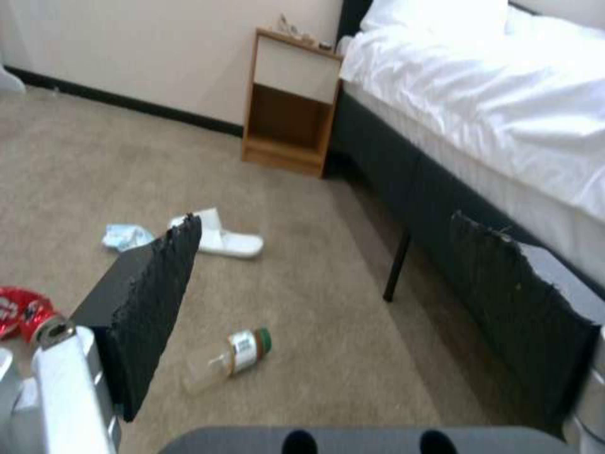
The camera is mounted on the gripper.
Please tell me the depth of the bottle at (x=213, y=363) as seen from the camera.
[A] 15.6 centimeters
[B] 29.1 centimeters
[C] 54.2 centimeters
[C] 54.2 centimeters
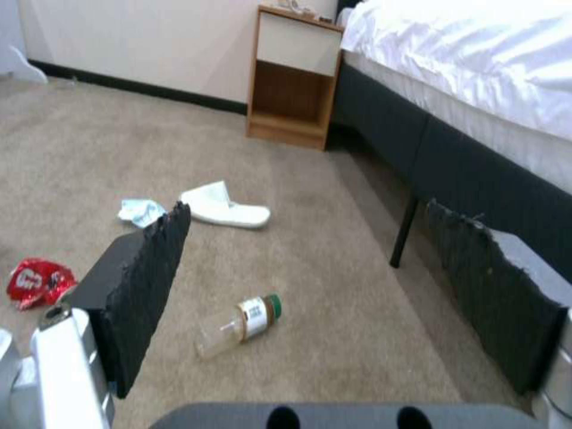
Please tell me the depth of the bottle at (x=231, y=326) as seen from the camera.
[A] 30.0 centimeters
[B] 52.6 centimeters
[B] 52.6 centimeters
